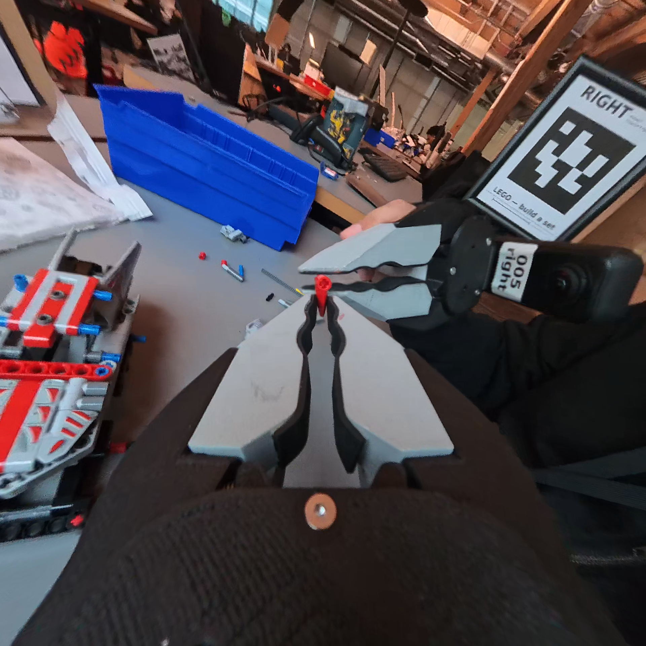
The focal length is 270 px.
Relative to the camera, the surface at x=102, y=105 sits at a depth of 0.34 m.
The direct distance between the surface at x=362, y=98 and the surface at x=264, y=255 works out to 0.63 m.
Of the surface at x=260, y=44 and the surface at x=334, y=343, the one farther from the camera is the surface at x=260, y=44.
